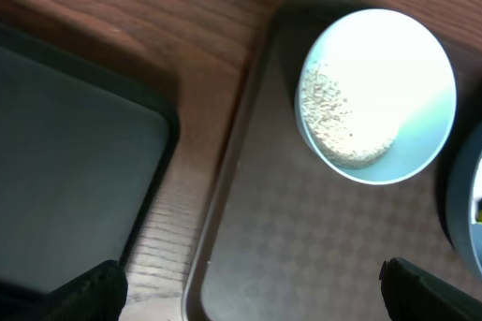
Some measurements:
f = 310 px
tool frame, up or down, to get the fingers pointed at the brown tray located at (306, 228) It's down in the gripper's frame.
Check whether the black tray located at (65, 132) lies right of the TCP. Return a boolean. false
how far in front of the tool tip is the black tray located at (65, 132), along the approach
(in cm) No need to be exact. About 14 centimetres.
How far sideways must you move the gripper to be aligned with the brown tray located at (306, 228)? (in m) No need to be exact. 0.05 metres right, roughly.
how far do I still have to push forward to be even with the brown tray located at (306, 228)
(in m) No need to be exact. Estimated 0.14 metres.
